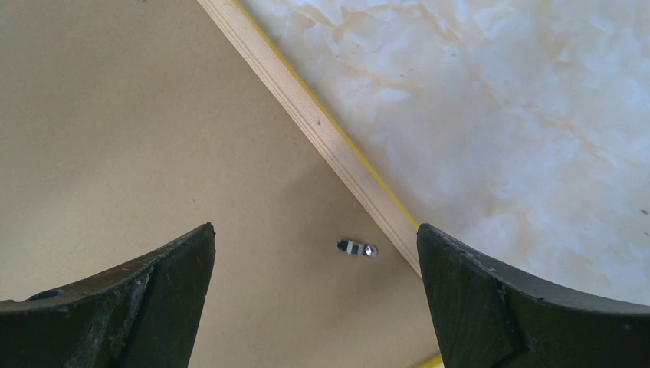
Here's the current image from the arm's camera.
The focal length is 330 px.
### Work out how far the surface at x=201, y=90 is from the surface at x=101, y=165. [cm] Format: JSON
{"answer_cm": 8.9}

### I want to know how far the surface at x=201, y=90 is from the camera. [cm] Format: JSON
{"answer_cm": 19.8}

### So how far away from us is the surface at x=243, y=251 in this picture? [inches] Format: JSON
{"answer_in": 8.4}

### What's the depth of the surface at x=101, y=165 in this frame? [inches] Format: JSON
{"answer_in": 8.6}

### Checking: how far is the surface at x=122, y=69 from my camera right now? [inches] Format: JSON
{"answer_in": 8.0}

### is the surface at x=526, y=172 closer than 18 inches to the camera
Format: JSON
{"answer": true}

